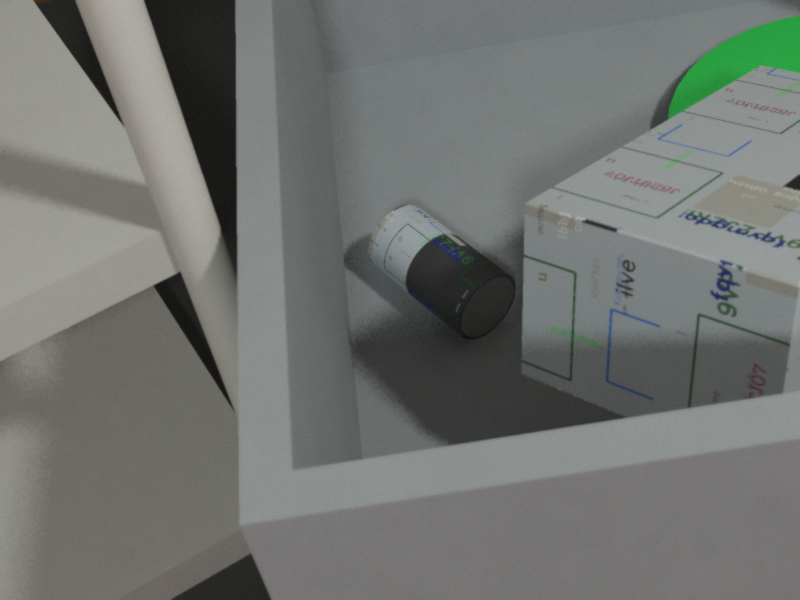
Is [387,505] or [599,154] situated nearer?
[387,505]

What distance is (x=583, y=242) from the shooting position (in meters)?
0.372

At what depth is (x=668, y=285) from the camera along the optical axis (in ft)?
1.170

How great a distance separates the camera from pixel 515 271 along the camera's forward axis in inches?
21.03

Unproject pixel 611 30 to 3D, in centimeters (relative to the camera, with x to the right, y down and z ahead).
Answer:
(11.5, -14.6, 64.3)

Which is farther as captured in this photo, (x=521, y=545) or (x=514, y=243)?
(x=514, y=243)

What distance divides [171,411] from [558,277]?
18.7 cm

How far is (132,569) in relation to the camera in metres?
0.441

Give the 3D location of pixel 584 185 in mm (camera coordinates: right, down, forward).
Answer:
(61, -38, 390)

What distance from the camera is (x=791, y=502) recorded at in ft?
0.926

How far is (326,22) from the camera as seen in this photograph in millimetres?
626

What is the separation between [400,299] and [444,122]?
122mm

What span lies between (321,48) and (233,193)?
0.325ft

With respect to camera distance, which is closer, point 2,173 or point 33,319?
point 33,319

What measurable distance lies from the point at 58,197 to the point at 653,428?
0.190 metres

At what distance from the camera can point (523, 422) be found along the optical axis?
1.570 feet

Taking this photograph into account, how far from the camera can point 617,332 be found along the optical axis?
0.377 meters
